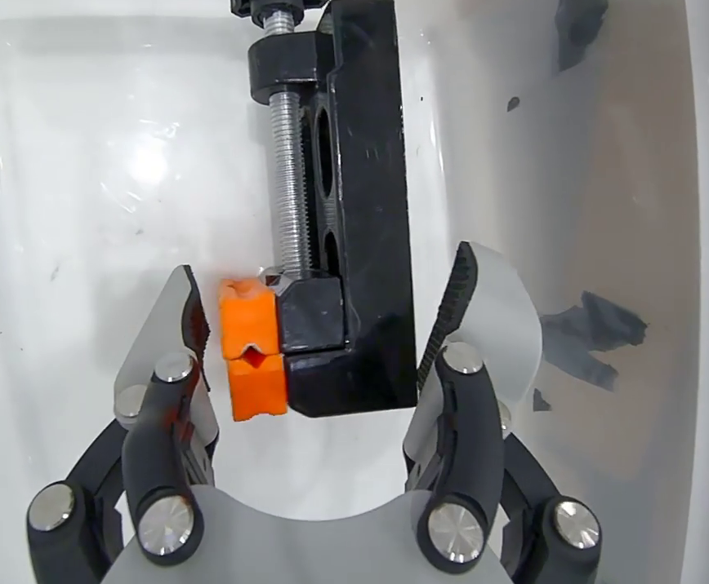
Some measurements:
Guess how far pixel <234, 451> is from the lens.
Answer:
15.5 centimeters.
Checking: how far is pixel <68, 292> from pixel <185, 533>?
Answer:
10.9 centimeters.
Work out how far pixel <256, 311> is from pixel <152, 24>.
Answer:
11.4 centimeters.
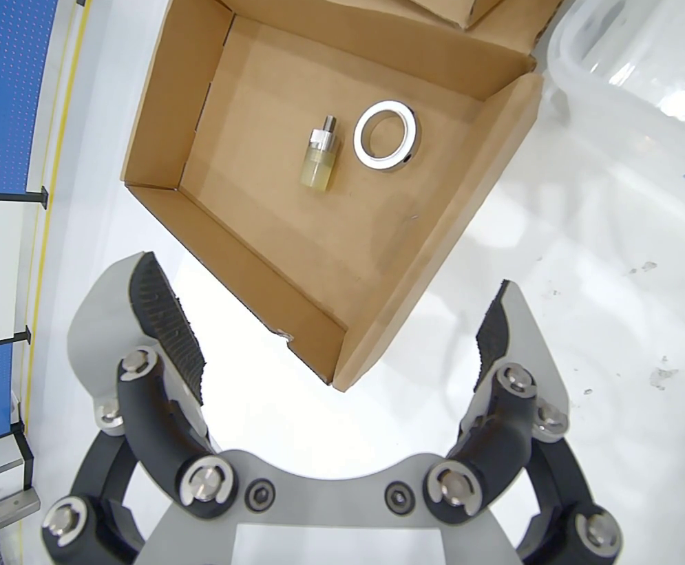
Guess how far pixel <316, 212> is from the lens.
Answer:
29.1 centimeters.
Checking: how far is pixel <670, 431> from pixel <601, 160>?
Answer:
16.5 centimeters.
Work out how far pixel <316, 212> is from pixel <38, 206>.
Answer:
264.2 centimeters.
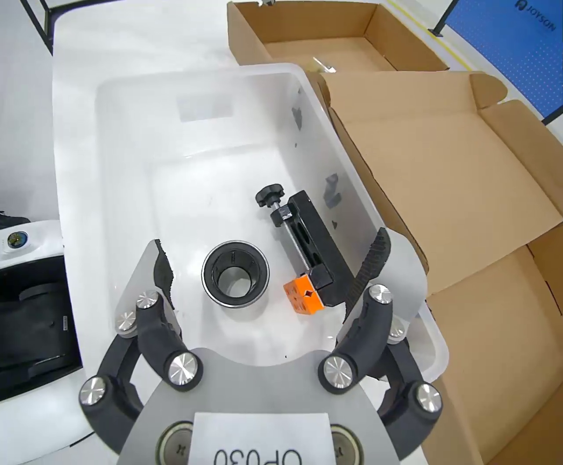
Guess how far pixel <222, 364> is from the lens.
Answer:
6.1 centimeters.
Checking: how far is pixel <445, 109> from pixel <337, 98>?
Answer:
18.9 centimeters.
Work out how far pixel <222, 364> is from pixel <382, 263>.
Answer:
7.1 centimeters.
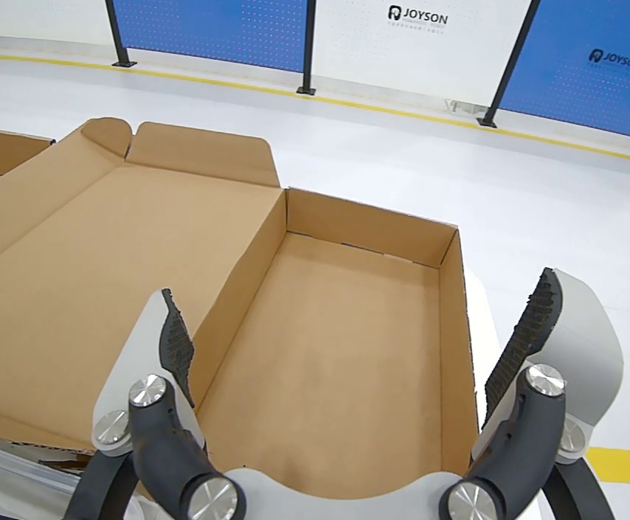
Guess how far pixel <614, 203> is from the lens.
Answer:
167.2 centimeters.
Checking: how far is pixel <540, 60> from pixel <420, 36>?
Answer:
69.8 centimeters.
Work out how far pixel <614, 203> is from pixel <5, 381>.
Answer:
231.2 centimeters.
